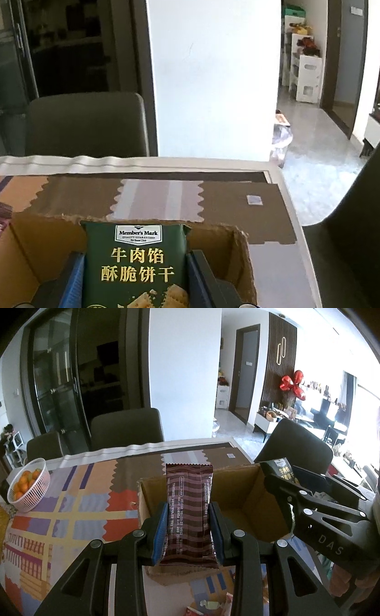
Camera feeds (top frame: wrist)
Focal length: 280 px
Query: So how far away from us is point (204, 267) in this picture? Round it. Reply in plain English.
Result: The camera is 0.1 meters from point (204, 267).
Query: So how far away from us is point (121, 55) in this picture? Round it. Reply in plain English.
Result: The camera is 1.4 meters from point (121, 55).
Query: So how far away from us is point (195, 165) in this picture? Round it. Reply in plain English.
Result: The camera is 0.6 meters from point (195, 165).
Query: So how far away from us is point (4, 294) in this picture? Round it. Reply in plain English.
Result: The camera is 0.2 meters from point (4, 294).
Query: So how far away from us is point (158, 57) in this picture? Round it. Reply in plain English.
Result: The camera is 1.2 meters from point (158, 57).
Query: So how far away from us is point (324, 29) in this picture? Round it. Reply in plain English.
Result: The camera is 2.8 meters from point (324, 29).
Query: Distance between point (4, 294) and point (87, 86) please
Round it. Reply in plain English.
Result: They're about 3.2 meters apart.
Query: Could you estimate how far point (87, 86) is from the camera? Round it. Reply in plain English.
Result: Approximately 3.1 meters.
